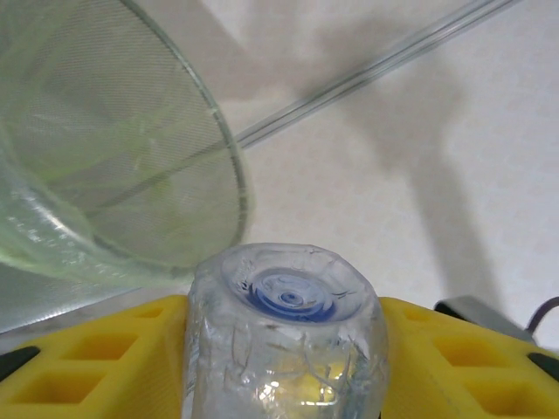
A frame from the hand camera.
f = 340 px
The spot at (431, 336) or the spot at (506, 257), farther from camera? the spot at (506, 257)
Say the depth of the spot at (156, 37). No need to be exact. 34 cm
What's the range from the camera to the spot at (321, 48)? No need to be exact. 69 cm
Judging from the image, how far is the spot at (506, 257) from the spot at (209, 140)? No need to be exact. 58 cm
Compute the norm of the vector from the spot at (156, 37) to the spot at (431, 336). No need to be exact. 37 cm
